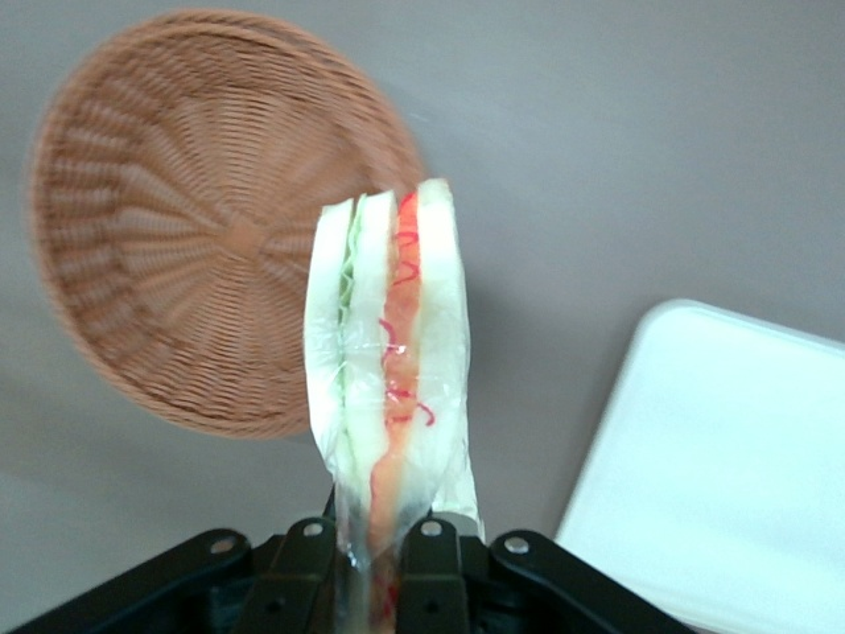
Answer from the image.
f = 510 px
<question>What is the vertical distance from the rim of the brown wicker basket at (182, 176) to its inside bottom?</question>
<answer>0.05 m</answer>
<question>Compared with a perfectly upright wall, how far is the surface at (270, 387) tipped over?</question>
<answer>39 degrees</answer>
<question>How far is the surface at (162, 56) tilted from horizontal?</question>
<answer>57 degrees</answer>
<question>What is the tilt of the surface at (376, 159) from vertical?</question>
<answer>31 degrees</answer>
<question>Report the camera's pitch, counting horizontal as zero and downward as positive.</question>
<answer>77 degrees</answer>
